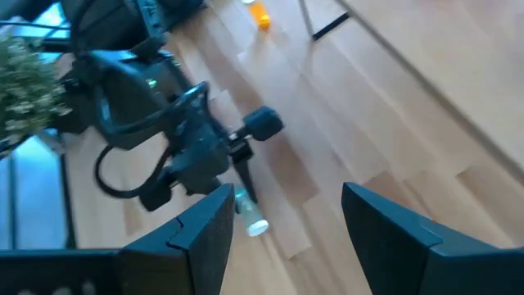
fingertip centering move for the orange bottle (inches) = 1.1 left; 4.4 up
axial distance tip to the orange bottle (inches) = 15.2
